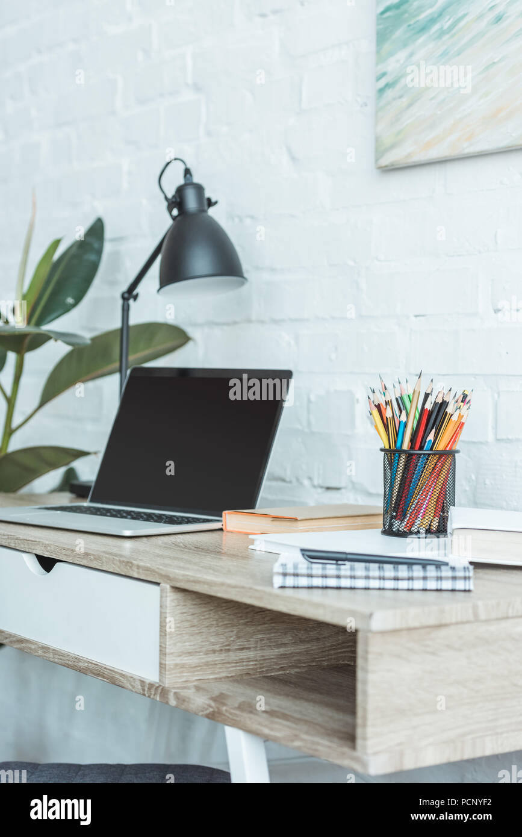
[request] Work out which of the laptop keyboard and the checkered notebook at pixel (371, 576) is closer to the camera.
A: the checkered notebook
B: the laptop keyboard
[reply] A
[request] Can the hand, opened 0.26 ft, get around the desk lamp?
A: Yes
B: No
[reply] B
